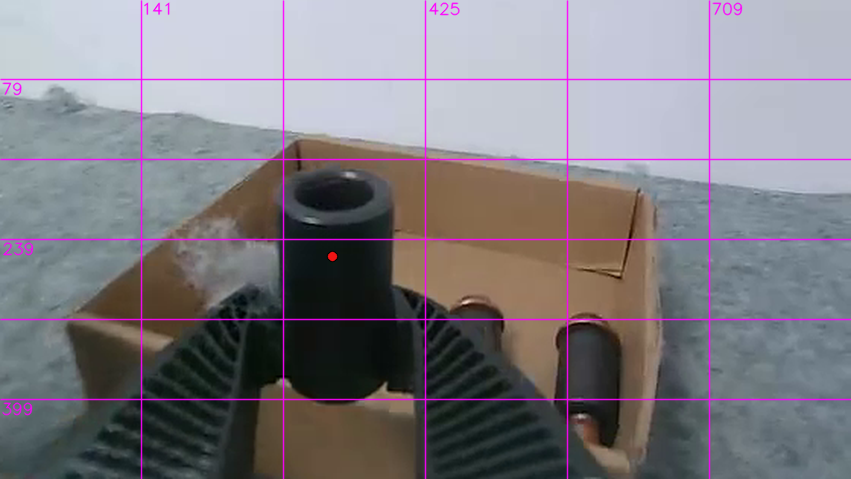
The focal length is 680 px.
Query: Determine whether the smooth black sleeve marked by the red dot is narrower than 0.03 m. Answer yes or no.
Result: yes
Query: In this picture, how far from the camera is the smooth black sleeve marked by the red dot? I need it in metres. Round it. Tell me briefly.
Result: About 0.10 m.
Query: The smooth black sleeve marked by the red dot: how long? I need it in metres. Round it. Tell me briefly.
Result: Best guess, 0.04 m.
